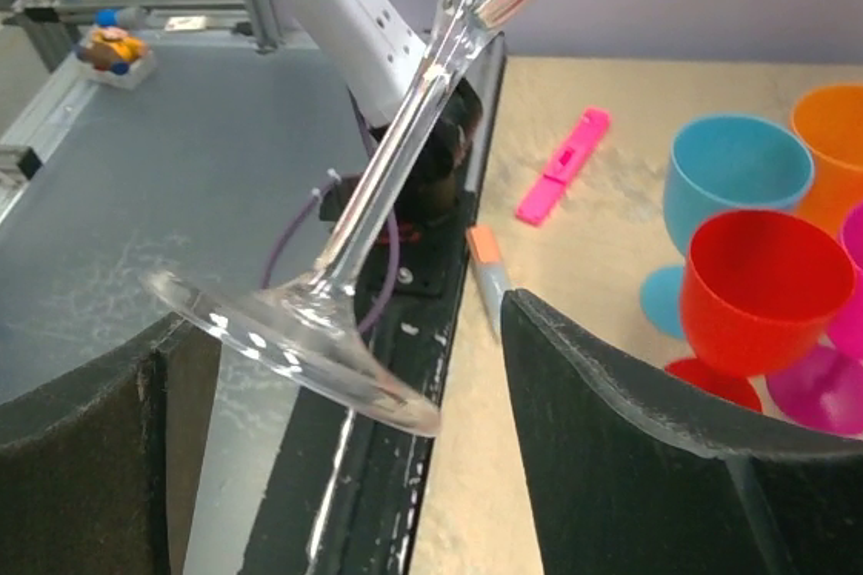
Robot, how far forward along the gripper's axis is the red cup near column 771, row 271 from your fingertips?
6.1 in
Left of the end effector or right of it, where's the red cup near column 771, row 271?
Right
